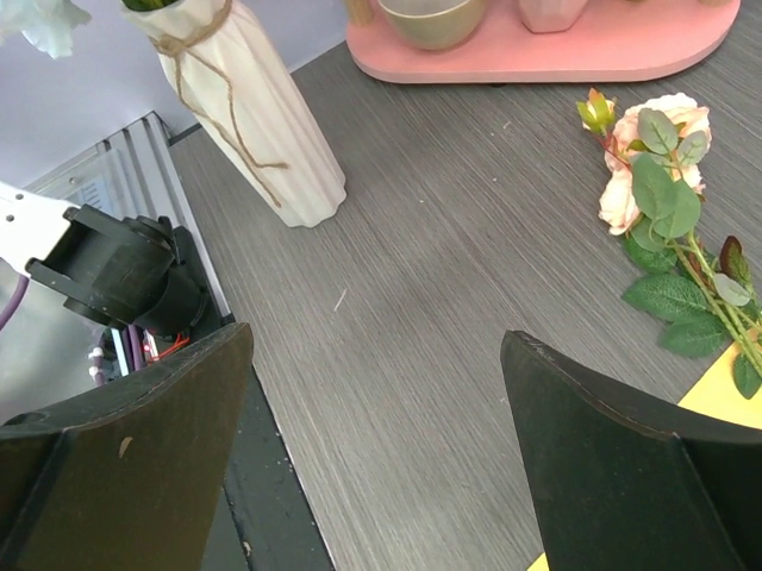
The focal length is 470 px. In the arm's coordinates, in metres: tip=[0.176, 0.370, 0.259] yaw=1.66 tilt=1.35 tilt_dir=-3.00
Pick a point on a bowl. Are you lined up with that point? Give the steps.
Bowl: at (432, 24)
Going straight down, the gripper lands at: (455, 446)
Error right in the picture ≈ 0.015 m (as if seen from straight overhead; perspective puts the point's pixel left of the landing spot)
Error up in the picture ≈ 0.369 m
Picture right, in the arm's axes = (cos(yaw), sin(yaw)) = (cos(1.66), sin(1.66)) = (-0.089, 0.996)
Picture up, in the arm's axes = (-sin(yaw), cos(yaw)) = (-0.996, -0.089)
Move = error right × picture right + error up × picture up = 0.015 × (-0.089, 0.996) + 0.369 × (-0.996, -0.089) = (-0.369, -0.018) m
New position = tip + move = (0.176, 0.370) + (-0.369, -0.018) = (-0.193, 0.352) m
Length of the move = √((-0.369)² + (-0.018)²) = 0.369 m
Lined up (within 0.02 m)? 0.369 ≥ 0.02, so no
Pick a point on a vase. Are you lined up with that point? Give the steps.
Vase: at (226, 71)
Going straight down, the gripper lands at: (455, 446)
Error right in the picture ≈ -0.112 m
Error up in the picture ≈ 0.210 m
Picture right, in the arm's axes = (cos(yaw), sin(yaw)) = (cos(1.66), sin(1.66)) = (-0.089, 0.996)
Picture up, in the arm's axes = (-sin(yaw), cos(yaw)) = (-0.996, -0.089)
Move = error right × picture right + error up × picture up = -0.112 × (-0.089, 0.996) + 0.210 × (-0.996, -0.089) = (-0.199, -0.130) m
New position = tip + move = (0.176, 0.370) + (-0.199, -0.130) = (-0.023, 0.240) m
Length of the move = √((-0.199)² + (-0.130)²) = 0.238 m
Lined up (within 0.02 m)? 0.238 ≥ 0.02, so no
